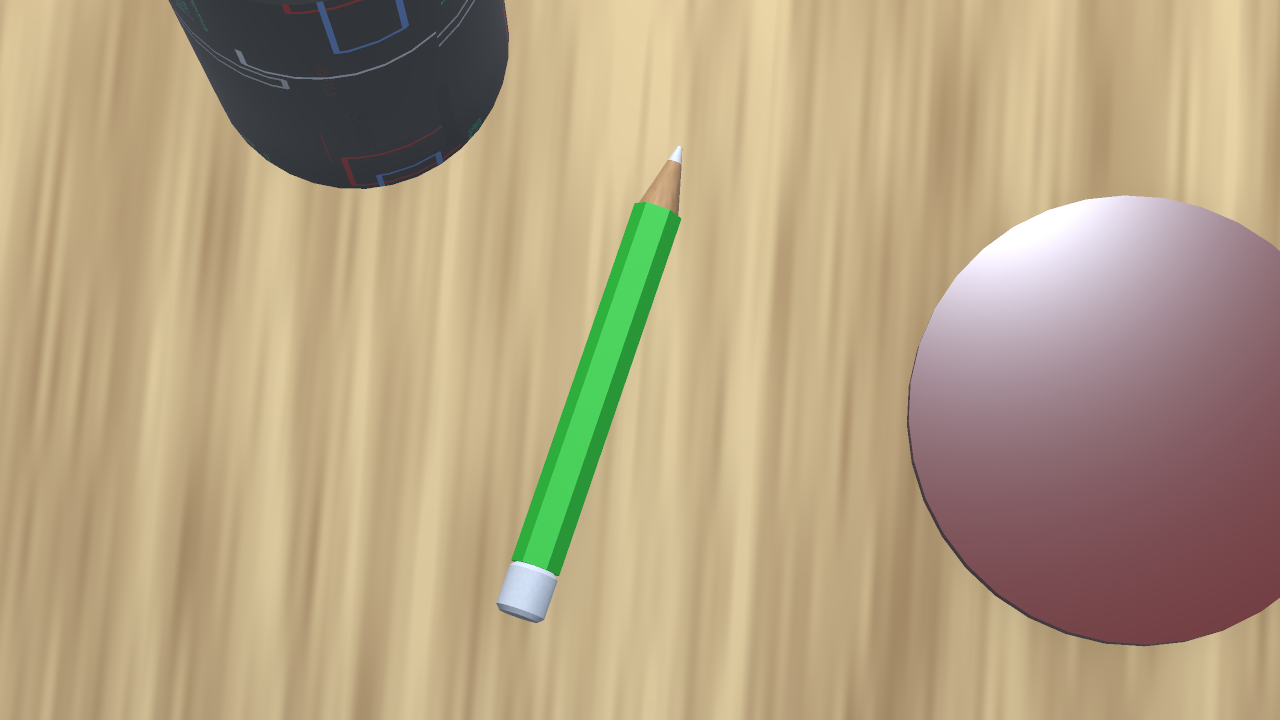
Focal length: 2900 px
The range from the camera to the surface at (1218,614) is 567 mm.
The range from the camera to the surface at (202,585) is 571 mm.
The range from the camera to the pencil located at (593,398) is 569 mm.
The range from the camera to the coaster located at (1109,420) is 574 mm.
The range from the camera to the surface at (1156,589) is 568 mm.
The range from the camera to the surface at (303,180) is 587 mm.
